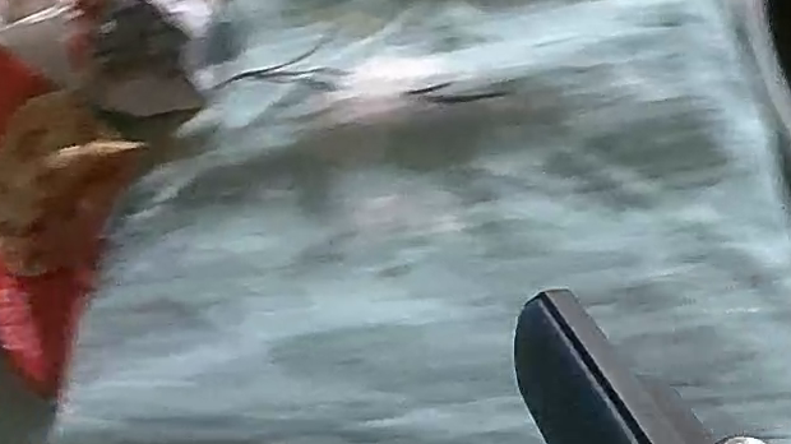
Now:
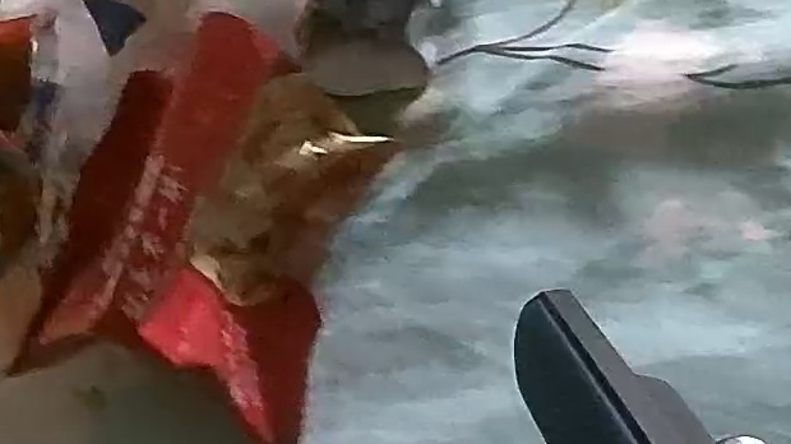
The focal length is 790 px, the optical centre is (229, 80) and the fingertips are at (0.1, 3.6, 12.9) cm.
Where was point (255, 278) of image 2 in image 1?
[32, 255]
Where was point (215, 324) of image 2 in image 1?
[0, 289]
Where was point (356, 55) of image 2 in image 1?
[147, 83]
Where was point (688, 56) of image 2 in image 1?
[414, 76]
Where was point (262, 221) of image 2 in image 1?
[35, 208]
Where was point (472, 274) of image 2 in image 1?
[212, 258]
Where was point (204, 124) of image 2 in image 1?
out of view
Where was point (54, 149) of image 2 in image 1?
out of view
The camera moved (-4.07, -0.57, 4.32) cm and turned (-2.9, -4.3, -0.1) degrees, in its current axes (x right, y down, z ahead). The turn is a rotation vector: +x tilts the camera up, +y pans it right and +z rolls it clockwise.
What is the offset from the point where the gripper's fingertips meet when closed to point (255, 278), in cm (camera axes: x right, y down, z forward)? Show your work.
Match in image 1: (32, 255)
Lens distortion: small
Corrected for the turn = (32, 255) rotated by (2.9, 4.3, 0.1) degrees = (95, 211)
Parallax in x = 95 - 255 = -160 px
Pixels from centre = 95 - 229 = -134 px
Depth = (focal length * move right - pixels from centre * move ahead) / parallax = (790 * (-4.07) - (-134) * 4.32) / (-160) = (-3215.3 - (-578.88)) / (-160) = -2636.42 / (-160) = 16.5 cm
Right of the camera = (x - centre x) * depth / focal length = (255 - 229) * 16.5 / 790 = 0.5 cm
Down from the camera = (y - centre y) * depth / focal length = (278 - 80) * 16.5 / 790 = 4.1 cm
Offset = (right, down, depth) - fingertips = (0.5, 4.1, 16.5) - (0.1, 3.6, 12.9) = (0.4, 0.5, 3.6) cm
Would the fingertips close on that exact spot? no
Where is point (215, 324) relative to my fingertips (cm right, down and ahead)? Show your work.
Match in image 1: (0, 289)
Lens distortion: too large to triangulate
Depth ≈ 15.4 cm
Right of the camera = (x - centre x) * depth / focal length = (215 - 229) * 15.4 / 790 = -0.3 cm
Down from the camera = (y - centre y) * depth / focal length = (324 - 80) * 15.4 / 790 = 4.8 cm
Offset = (right, down, depth) - fingertips = (-0.3, 4.8, 15.4) - (0.1, 3.6, 12.9) = (-0.4, 1.2, 2.5) cm
Would the fingertips close on that exact spot? no
